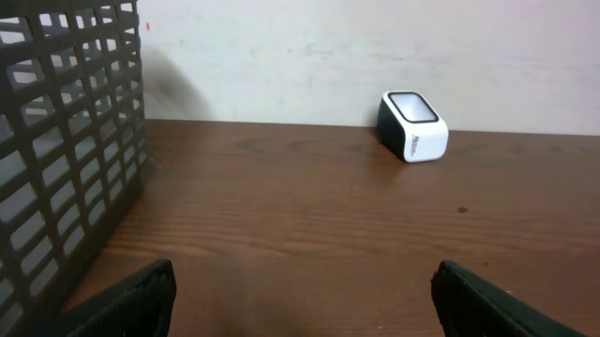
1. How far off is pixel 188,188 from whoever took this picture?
41.2 cm
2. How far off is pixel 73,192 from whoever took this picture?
23.8 cm
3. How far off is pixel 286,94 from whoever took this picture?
59.4 cm
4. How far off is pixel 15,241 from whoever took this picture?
18.5 cm
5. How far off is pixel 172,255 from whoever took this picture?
31.2 cm
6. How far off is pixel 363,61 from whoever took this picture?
57.1 cm
